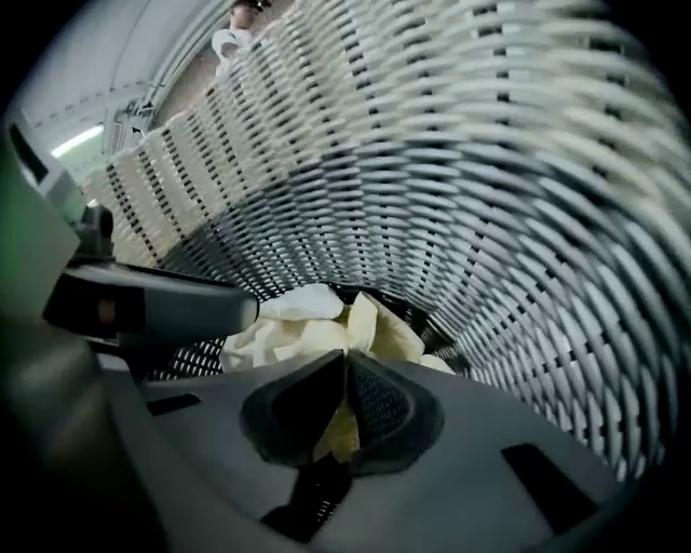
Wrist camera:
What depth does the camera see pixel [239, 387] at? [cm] 5.9 cm
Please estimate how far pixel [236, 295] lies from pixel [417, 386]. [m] 0.160 m
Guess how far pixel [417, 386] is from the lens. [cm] 6.2 cm
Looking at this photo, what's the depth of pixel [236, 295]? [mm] 140 mm
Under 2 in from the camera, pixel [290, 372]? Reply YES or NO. NO
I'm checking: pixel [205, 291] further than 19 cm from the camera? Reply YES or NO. NO
